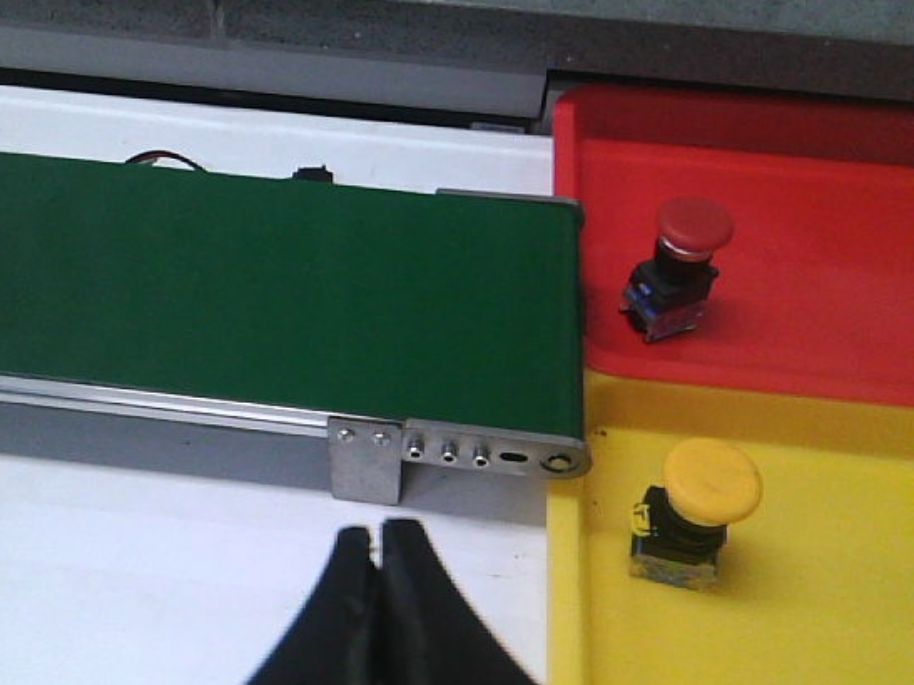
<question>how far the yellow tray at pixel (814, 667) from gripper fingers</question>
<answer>31.6 centimeters.</answer>
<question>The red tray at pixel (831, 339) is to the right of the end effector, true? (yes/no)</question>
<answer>Yes.</answer>
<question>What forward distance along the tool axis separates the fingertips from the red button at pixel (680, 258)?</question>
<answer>31.4 centimeters.</answer>
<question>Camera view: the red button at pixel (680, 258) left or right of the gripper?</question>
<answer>Right.</answer>
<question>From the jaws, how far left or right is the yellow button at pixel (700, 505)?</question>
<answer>12.3 centimeters to the right.</answer>
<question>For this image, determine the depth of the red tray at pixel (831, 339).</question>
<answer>46.4 centimeters.</answer>
